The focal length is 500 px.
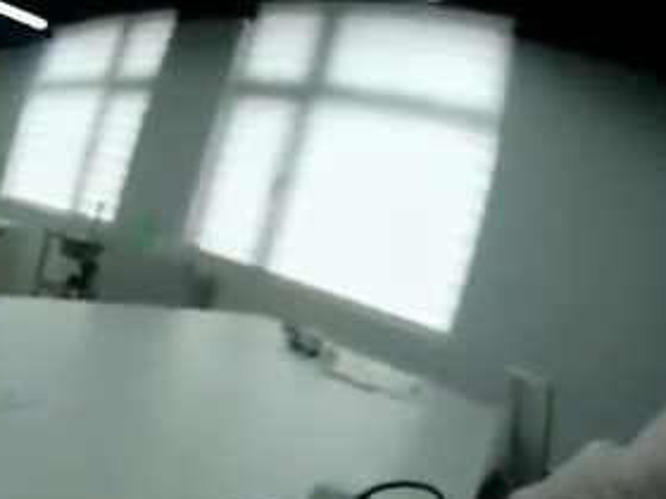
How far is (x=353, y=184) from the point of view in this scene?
269.4cm

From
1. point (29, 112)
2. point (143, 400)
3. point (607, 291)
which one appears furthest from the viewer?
point (29, 112)

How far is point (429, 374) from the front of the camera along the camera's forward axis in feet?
7.963

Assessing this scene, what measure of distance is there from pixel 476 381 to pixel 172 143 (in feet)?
7.503

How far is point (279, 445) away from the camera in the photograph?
0.776 m

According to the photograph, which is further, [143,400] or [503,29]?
[503,29]

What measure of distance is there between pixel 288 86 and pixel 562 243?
1724mm

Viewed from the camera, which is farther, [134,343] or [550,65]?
[550,65]

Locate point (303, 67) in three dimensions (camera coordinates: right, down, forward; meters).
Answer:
(-0.128, -1.085, 2.876)

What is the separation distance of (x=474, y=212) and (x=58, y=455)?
2.273 meters

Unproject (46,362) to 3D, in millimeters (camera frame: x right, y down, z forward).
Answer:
(-499, 189, 765)

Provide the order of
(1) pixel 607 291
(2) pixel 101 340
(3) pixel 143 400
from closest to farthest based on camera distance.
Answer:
(3) pixel 143 400 < (2) pixel 101 340 < (1) pixel 607 291

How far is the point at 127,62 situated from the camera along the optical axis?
3.318 meters

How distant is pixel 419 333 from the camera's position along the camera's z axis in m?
2.472

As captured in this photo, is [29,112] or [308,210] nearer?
[308,210]

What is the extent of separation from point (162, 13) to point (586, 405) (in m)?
3.582

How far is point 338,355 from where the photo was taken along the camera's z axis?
5.728 ft

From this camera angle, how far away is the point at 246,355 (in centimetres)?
136.9

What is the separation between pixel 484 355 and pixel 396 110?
1327mm

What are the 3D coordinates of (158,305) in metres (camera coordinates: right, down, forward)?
(-0.654, 0.203, 1.805)

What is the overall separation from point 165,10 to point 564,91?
2671mm

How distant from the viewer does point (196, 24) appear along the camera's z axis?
3.150 m

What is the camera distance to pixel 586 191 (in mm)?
2271
